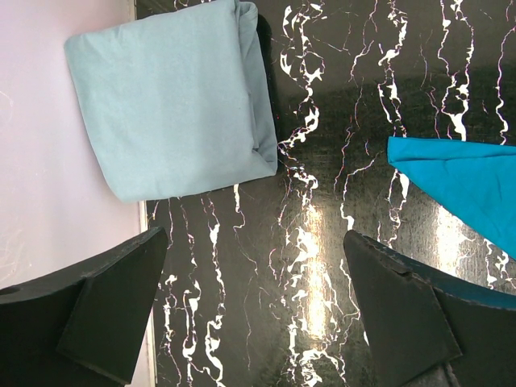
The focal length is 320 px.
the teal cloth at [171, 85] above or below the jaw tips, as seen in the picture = above
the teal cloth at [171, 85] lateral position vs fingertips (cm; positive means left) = 10.0
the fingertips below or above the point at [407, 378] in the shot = above
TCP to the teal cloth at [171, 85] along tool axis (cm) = 24.5
